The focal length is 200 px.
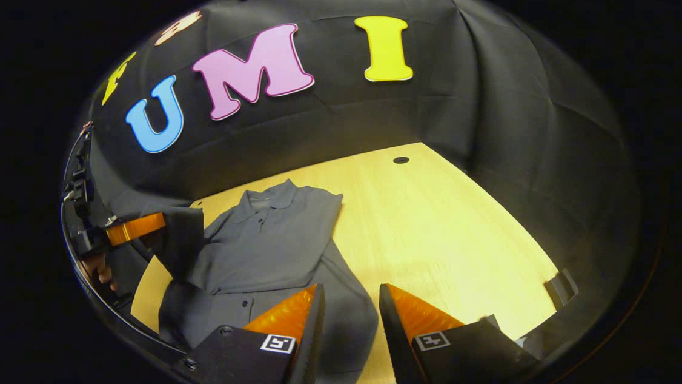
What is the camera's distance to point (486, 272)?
0.212 m

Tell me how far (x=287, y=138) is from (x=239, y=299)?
589 millimetres

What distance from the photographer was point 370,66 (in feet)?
1.629

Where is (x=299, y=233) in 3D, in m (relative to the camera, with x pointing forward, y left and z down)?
(0.382, 0.085, 0.096)

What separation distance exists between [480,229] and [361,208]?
0.886 ft

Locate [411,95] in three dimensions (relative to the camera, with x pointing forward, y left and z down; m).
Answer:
(0.585, -0.247, -0.395)

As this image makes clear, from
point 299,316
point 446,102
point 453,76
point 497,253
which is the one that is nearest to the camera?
point 299,316

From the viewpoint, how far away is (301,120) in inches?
24.30

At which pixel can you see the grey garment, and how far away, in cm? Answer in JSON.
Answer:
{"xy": [265, 255], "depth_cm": 35.6}

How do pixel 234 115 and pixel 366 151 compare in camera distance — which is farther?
pixel 366 151

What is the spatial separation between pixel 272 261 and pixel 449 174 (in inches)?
20.03

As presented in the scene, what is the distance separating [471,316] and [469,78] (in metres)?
0.801

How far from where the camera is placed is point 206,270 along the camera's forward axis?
329mm

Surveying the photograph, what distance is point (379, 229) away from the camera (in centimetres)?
37.5

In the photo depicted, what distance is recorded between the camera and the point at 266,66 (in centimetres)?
44.7

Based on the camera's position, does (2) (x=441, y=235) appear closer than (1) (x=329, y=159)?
Yes

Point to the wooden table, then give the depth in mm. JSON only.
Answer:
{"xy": [441, 224], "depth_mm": 335}

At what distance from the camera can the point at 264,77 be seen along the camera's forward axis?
0.473m

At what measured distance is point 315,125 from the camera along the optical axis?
64.1 cm
